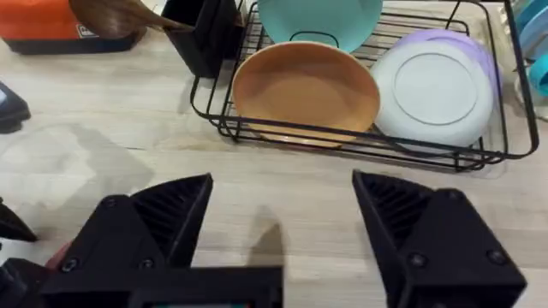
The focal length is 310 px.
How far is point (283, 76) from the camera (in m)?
0.374
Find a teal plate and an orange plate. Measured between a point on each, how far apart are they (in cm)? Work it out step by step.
Teal plate: pixel (318, 20), depth ≈ 48.2 cm
Orange plate: pixel (305, 90), depth ≈ 38.7 cm
Offset in the image plane ≈ 13.0 cm
Depth offset = 48.2 - 38.7 = 9.5 cm
Distance = √(offset in the image plane² + depth offset²) = √(13.0² + 9.5²) = 16.1 cm
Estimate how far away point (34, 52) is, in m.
0.541
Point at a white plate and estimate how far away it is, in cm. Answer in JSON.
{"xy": [437, 87], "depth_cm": 42.8}
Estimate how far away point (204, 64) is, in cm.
44.1
